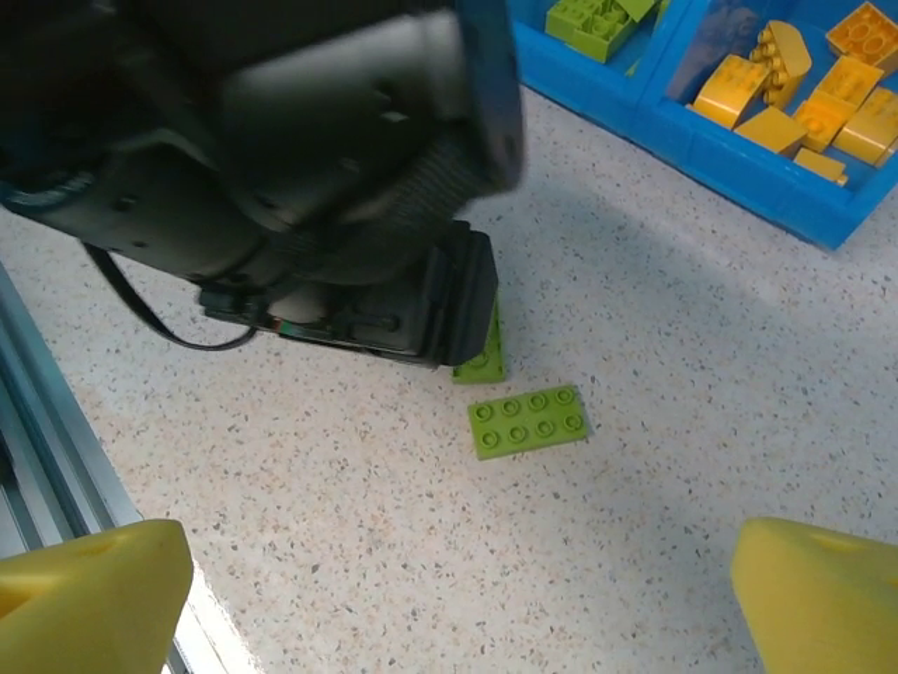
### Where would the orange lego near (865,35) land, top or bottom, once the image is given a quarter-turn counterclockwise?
top

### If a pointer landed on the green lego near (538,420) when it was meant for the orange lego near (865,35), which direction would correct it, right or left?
right

